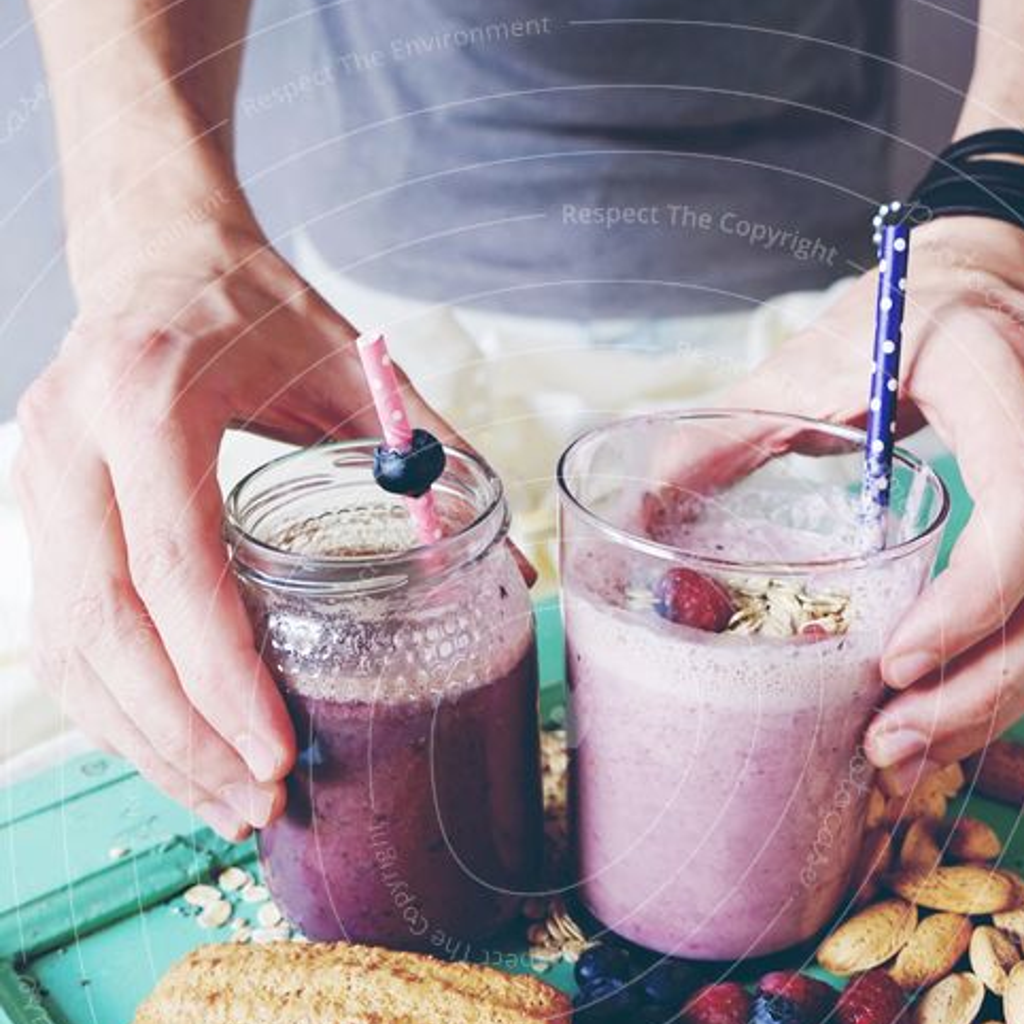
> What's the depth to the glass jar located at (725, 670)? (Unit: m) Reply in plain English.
0.476 metres.
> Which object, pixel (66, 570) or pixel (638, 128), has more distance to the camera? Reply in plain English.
It would be pixel (638, 128).
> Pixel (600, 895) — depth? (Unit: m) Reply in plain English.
Its depth is about 0.536 metres.
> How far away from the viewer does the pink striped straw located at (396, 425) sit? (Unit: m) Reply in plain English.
Depth: 0.470 metres.
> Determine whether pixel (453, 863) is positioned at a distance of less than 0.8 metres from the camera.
Yep.
